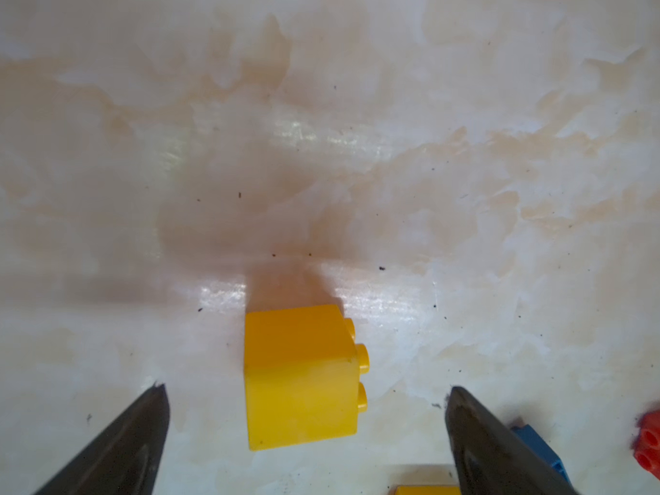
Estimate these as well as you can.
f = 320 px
[request] What is the depth gap between the gripper fingertips and the yellow lego @ (305, 362), along the approach direction only?
[reply] 0.5 in
